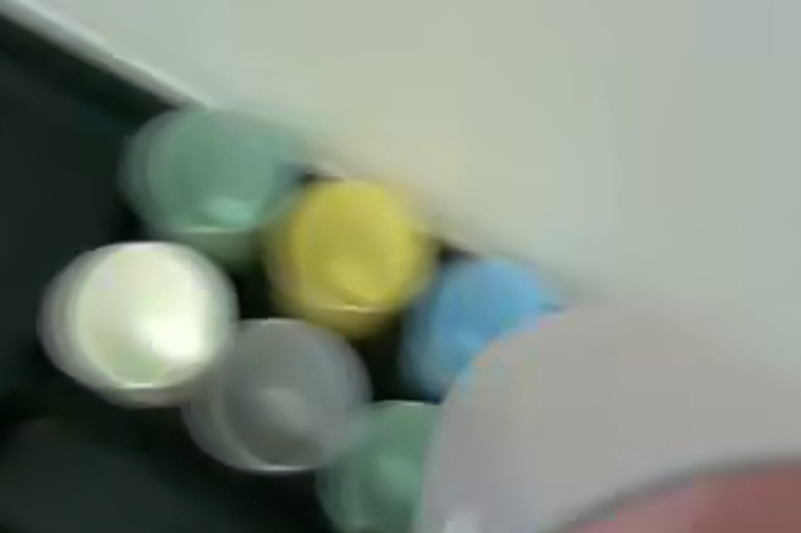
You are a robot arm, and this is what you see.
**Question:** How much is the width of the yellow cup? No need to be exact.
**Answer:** The physical width of the yellow cup comes out to 78 millimeters.

